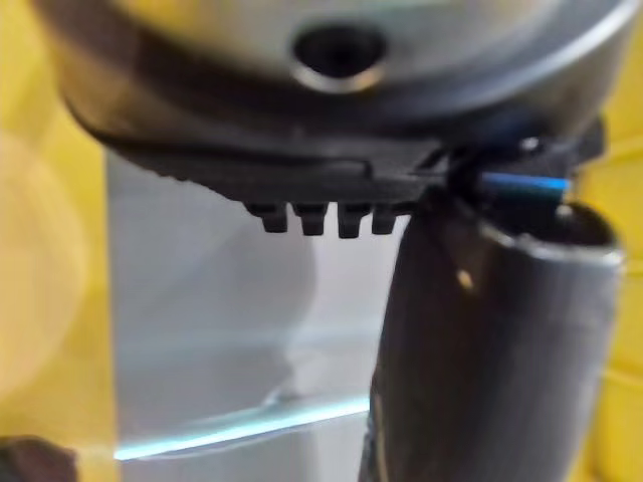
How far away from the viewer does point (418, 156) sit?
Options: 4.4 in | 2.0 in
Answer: 2.0 in
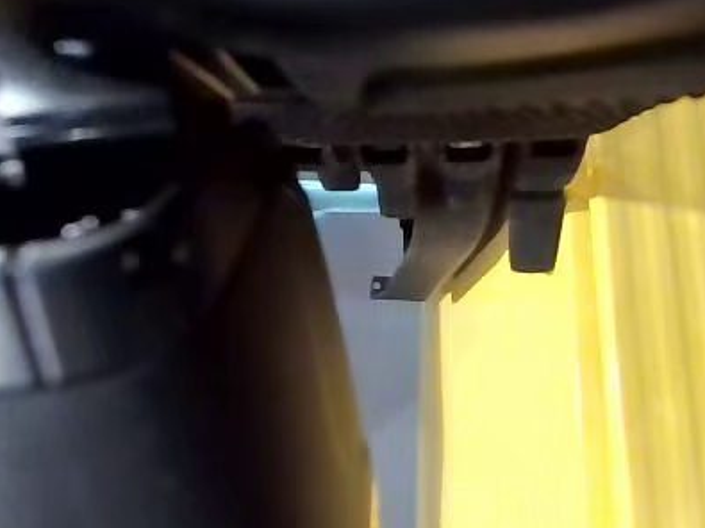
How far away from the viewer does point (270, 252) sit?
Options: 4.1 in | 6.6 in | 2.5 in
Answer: 2.5 in
